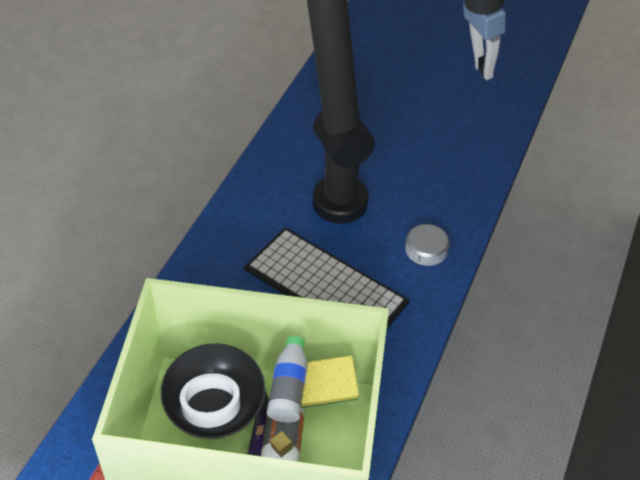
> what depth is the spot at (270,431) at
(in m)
About 1.50 meters.
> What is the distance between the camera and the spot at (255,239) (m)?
About 1.93 meters.
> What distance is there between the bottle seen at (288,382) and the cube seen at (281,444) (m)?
About 0.09 meters.
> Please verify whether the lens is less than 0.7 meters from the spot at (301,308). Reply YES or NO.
NO.
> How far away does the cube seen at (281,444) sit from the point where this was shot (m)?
About 1.44 meters.
